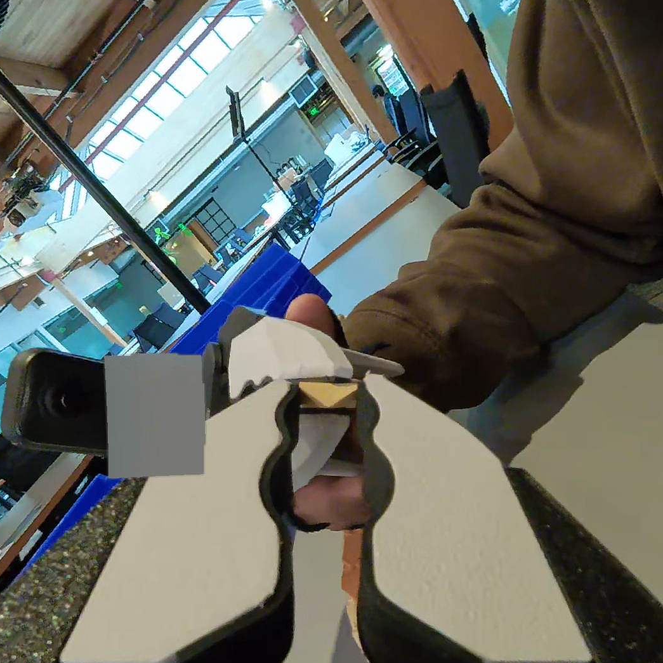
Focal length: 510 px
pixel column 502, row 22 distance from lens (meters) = 5.140
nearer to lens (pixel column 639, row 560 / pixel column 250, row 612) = pixel column 250, row 612
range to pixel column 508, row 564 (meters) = 0.071
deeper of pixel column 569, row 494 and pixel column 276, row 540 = pixel column 569, row 494
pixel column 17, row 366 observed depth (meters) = 0.220
